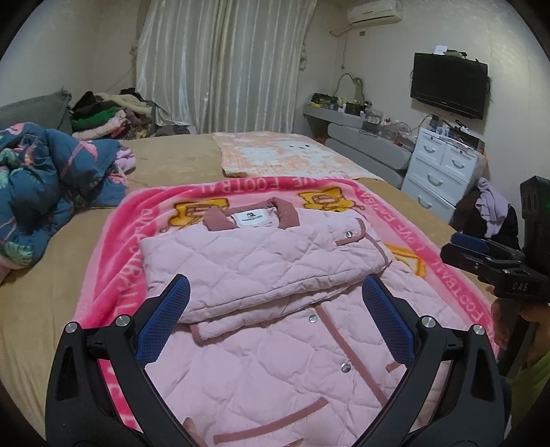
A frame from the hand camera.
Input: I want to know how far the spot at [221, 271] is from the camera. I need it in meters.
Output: 0.313 meters.
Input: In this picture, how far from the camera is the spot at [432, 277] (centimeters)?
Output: 41.1 centimeters.
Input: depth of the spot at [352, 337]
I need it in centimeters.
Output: 27.2 centimeters.
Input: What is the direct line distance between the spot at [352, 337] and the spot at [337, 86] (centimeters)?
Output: 321.7 centimeters.
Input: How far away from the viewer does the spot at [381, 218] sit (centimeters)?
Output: 63.7 centimeters.
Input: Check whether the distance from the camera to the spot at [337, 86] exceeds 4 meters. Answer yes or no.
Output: No.
